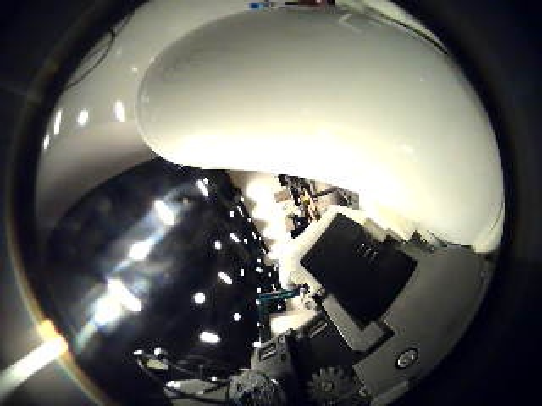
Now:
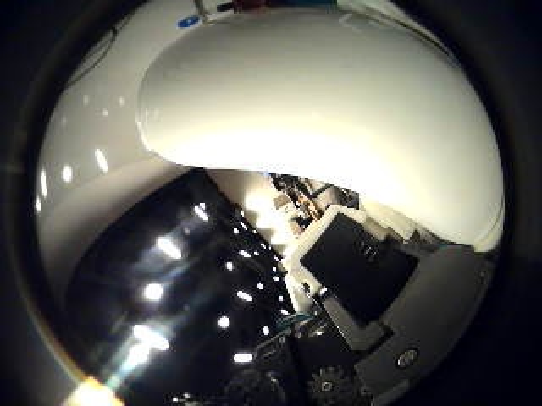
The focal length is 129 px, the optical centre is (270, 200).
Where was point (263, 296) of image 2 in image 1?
[241, 283]
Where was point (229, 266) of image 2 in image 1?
[217, 246]
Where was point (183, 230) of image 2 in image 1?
[181, 201]
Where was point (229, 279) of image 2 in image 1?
[214, 259]
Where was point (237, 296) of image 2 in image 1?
[219, 277]
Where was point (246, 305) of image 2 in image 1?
[225, 287]
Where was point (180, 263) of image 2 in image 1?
[171, 231]
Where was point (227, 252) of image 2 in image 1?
[218, 233]
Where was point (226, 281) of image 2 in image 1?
[211, 260]
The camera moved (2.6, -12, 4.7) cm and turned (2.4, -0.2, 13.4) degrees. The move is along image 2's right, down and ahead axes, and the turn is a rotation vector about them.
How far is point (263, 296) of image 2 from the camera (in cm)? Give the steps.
In image 1: (241, 283)
Lens distortion: too large to triangulate
Depth by eye ≈ 419.9 cm
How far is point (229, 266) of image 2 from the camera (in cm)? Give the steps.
In image 1: (217, 246)
Lens distortion: too large to triangulate
Depth by eye ≈ 378.3 cm
